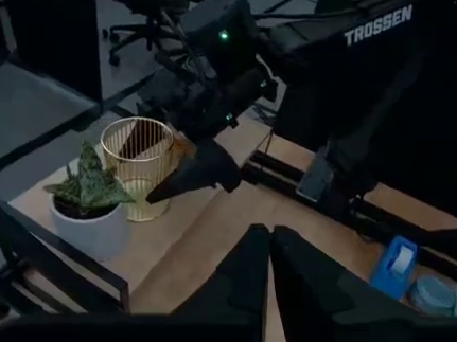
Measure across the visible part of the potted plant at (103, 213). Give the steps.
Real size ~ 9.1 cm
Endpoints: (65, 181), (128, 234)
Size in pixels = sqrt((128 - 65)**2 + (234 - 181)**2) = 82 px
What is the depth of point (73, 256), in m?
0.348
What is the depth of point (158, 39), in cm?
259.5
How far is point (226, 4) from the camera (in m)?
0.355
